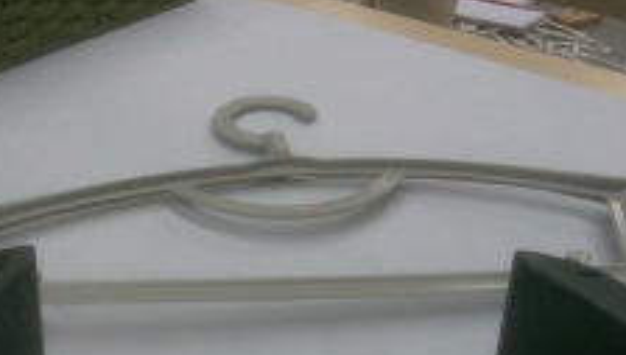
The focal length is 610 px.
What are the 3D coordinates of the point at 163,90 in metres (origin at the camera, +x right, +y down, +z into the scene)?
(-0.099, -0.057, 0.398)

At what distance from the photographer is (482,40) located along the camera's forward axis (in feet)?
1.818

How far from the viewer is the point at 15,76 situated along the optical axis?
15.77 inches

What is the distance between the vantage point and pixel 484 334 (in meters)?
0.249

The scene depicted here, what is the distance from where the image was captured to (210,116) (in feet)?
1.232

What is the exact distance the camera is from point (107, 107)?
37.4cm

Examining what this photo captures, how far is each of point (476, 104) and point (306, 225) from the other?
6.80 inches

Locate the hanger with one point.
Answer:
[252, 283]

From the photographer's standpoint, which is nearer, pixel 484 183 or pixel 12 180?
pixel 12 180

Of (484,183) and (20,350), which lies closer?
(20,350)

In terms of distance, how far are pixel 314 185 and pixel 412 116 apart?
103 millimetres

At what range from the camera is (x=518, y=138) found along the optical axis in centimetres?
38.1

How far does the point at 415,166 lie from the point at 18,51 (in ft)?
0.933

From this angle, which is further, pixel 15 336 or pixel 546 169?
pixel 546 169

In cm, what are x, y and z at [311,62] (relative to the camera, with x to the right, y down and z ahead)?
(-0.3, -8.1, 45.2)

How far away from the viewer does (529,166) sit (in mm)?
356

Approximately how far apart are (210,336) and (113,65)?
0.855ft

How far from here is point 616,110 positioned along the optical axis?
0.420 m
